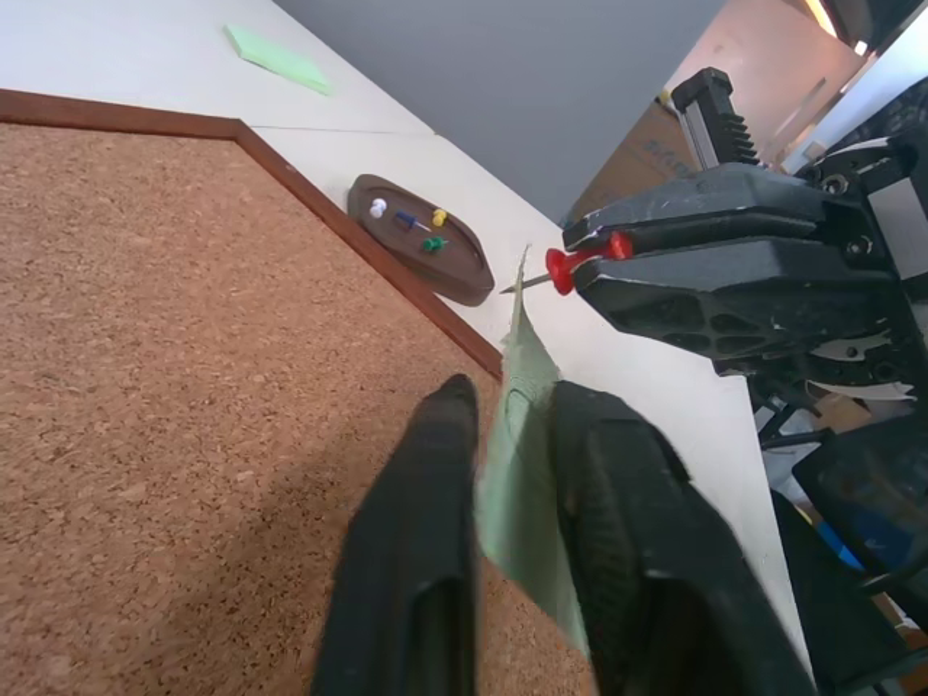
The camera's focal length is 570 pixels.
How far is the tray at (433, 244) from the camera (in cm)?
33.9
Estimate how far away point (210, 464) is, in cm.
13.8
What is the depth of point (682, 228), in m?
0.10
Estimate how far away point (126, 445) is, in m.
0.13
